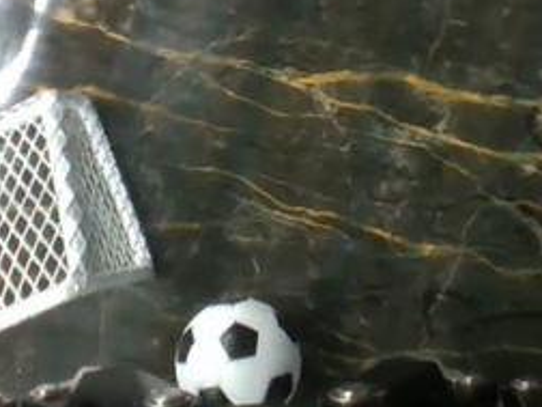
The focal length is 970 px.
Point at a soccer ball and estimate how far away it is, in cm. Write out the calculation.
Location: (235, 349)
Opposite edges: (176, 355), (298, 350)
Apparent size = √((298 - 176)² + (355 - 350)²) = 122 px
Real size ≈ 3.4 cm
Distance from the camera = focal length × real size / apparent size = 970 × 3.4 / 122 = 27.0 cm
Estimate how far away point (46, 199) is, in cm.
30.3
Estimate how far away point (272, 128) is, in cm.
30.1
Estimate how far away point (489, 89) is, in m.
0.289
